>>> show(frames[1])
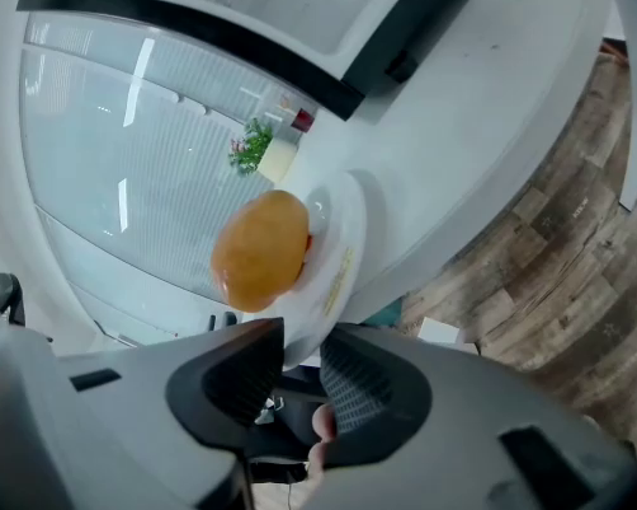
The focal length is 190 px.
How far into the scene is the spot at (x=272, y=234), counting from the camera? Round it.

4 inches.

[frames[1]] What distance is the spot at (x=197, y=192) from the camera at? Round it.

26 inches.

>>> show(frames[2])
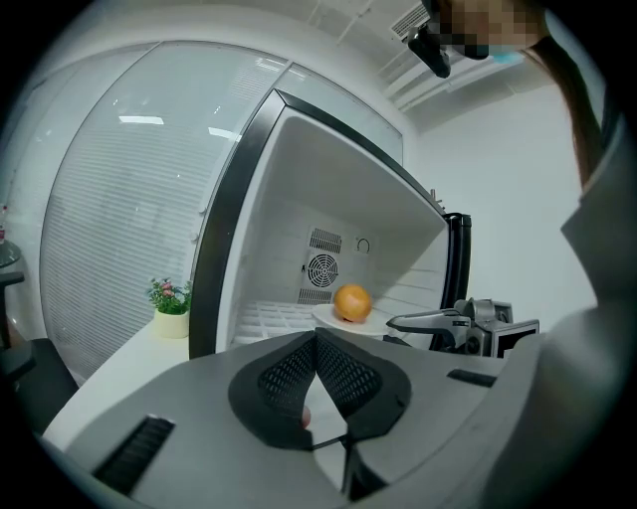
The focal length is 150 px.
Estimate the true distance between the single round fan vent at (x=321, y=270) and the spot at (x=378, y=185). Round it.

9 inches.

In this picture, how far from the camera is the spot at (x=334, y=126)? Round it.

5 inches.

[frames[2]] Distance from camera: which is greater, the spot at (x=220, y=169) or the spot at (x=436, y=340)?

The spot at (x=220, y=169).

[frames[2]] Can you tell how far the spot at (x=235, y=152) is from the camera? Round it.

4 inches.

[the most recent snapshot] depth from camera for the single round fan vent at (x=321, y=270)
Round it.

14 inches.

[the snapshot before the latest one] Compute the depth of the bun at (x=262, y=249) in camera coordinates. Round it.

4 inches.

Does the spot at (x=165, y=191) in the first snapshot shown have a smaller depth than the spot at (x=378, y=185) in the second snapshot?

No.

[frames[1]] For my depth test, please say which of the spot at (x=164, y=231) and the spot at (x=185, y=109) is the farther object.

The spot at (x=164, y=231).

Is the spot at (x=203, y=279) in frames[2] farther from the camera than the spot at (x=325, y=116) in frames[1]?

No.

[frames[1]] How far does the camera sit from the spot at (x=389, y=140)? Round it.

5 inches.

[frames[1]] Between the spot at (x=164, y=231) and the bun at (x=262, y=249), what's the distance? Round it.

39 inches.

